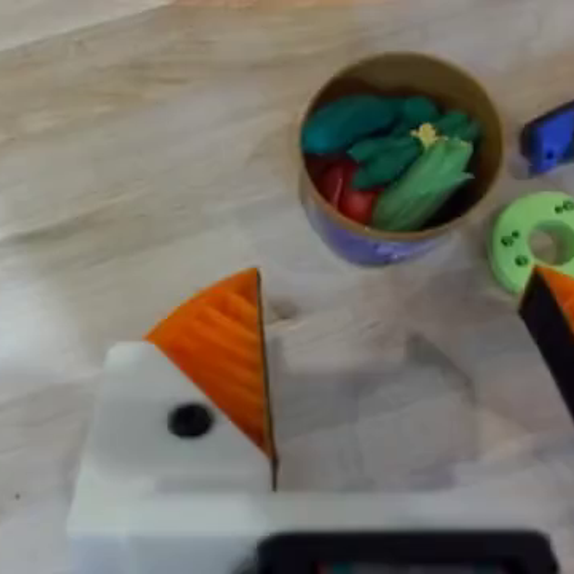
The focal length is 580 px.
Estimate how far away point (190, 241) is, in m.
0.506
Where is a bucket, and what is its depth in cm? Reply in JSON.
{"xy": [396, 72], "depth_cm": 44.0}
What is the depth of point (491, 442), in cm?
43.9
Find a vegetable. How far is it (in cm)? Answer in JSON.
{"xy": [410, 200], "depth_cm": 41.0}
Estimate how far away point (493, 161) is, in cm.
41.2
